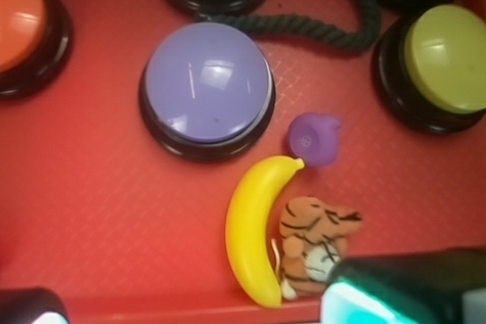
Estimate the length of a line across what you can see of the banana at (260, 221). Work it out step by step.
Physical size ≈ 8.2 cm
Endpoints: (248, 293), (271, 156)
Size in the image = sqrt((271 - 248)^2 + (293 - 156)^2) = 139 px
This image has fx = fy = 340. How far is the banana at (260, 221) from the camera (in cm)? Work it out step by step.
Distance = focal length * physical size / size in the image = 340 * 8.2 / 139 = 20.1 cm
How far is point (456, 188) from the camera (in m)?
0.220
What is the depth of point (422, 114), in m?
0.209
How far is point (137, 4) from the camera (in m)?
0.232
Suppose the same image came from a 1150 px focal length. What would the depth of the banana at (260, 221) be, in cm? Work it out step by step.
Distance = focal length * physical size / size in the image = 1150 * 8.2 / 139 = 67.8 cm
